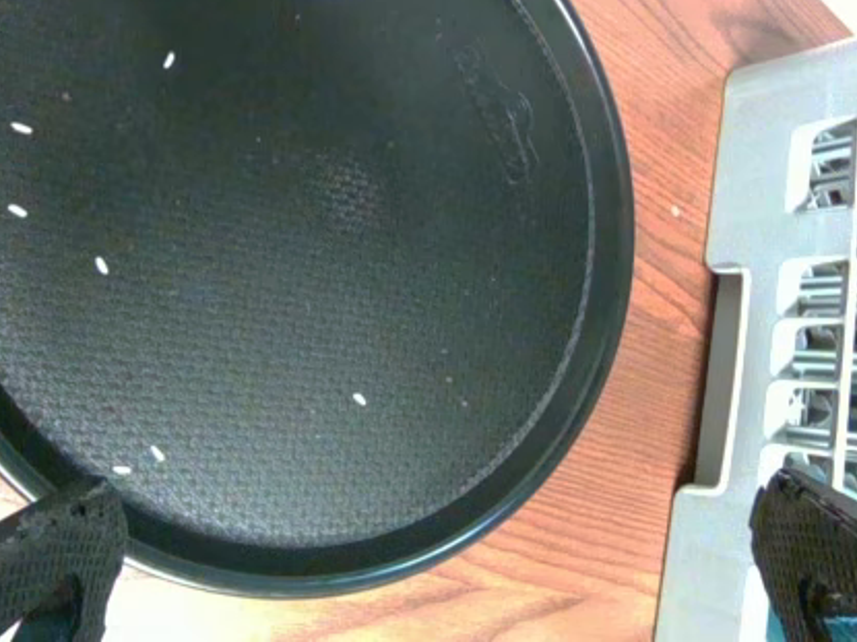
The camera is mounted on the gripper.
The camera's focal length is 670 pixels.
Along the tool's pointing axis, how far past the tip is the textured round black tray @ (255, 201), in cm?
About 21.3 centimeters
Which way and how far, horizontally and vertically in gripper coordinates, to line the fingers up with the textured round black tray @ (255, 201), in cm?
8.3 centimeters to the left and 3.1 centimeters down
